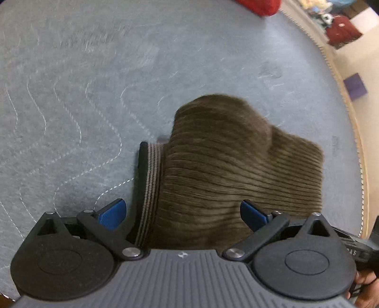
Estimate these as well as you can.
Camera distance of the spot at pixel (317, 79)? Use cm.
Around 63.3 cm.
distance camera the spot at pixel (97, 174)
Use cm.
19.9 cm or so.
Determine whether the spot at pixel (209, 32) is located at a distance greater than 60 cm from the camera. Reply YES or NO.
NO
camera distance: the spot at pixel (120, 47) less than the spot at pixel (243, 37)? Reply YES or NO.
YES
